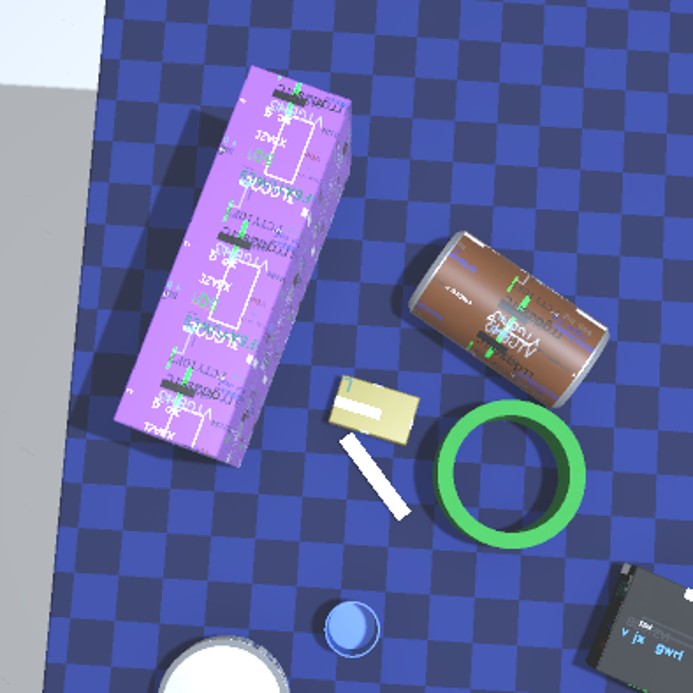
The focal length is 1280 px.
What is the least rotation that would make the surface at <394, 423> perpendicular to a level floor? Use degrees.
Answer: 90 deg
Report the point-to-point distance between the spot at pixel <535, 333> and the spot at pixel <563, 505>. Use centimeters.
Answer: 11.3 cm
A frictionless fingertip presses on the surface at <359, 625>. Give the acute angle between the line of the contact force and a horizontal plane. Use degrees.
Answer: 90 deg
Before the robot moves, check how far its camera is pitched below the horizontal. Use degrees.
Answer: 83 deg
